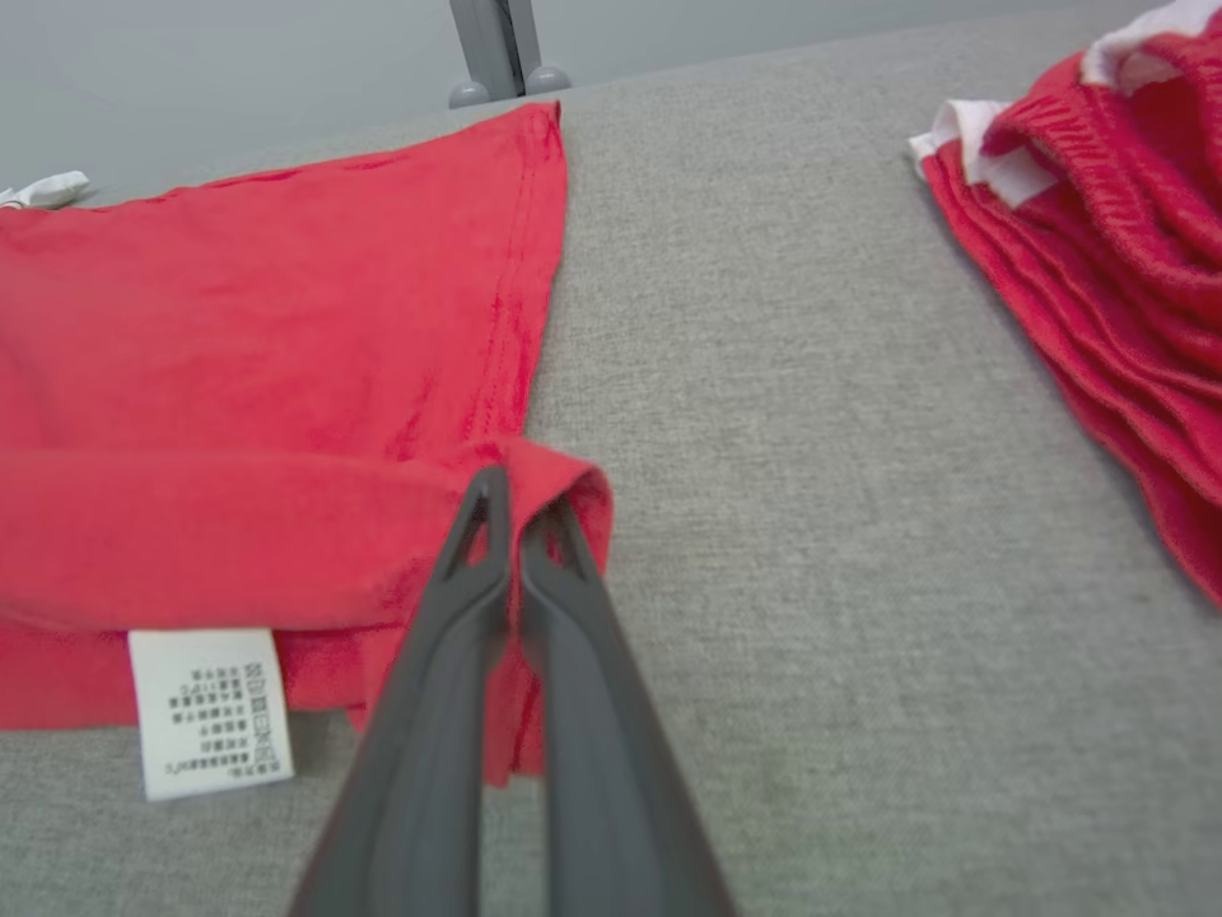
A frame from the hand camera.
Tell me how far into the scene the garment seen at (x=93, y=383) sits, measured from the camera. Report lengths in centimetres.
19.8
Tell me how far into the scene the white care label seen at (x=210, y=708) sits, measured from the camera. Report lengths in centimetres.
11.2
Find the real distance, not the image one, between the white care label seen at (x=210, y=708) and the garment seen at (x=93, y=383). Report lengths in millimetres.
136
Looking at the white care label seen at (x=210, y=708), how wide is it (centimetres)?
2.5
